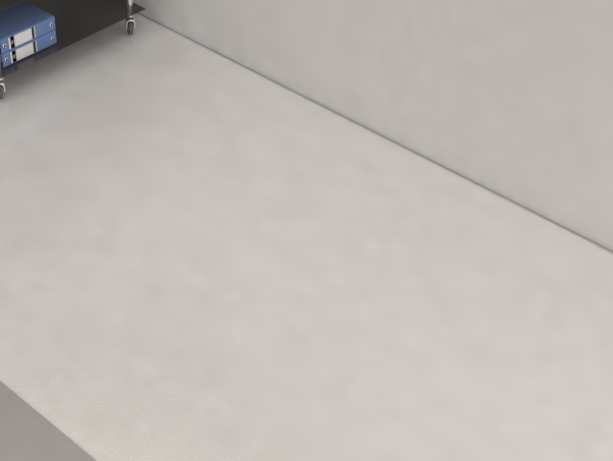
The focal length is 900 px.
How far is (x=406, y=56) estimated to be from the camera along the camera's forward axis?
3923 millimetres

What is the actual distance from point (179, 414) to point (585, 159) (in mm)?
1899

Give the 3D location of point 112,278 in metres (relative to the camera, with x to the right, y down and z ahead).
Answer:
(-0.73, 0.18, 3.33)

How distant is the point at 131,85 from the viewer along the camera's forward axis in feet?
14.1

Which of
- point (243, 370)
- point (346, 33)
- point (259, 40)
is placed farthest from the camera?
point (259, 40)

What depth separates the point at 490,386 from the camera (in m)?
3.17

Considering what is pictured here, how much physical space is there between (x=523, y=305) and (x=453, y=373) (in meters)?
0.48

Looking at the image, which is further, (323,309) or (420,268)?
(420,268)

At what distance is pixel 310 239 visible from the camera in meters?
3.62

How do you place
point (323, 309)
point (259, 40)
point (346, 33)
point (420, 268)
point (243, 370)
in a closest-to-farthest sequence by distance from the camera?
point (243, 370) < point (323, 309) < point (420, 268) < point (346, 33) < point (259, 40)

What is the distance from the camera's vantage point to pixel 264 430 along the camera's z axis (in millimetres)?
2908

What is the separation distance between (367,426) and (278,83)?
203 cm

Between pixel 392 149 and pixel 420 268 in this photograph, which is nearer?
pixel 420 268

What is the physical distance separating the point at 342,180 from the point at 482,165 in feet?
1.99

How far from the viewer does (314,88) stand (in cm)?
432

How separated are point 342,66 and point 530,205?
41.0 inches

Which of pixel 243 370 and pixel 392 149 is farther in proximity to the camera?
pixel 392 149

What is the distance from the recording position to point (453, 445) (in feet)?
9.73

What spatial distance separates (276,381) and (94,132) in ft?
5.13

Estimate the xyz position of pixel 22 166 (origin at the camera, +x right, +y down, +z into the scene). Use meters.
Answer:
(-1.20, -0.27, 3.74)

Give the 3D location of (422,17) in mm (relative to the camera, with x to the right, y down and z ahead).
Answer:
(476, -878, 3778)

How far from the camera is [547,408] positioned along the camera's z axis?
3131 mm

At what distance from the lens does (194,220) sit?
3.62m
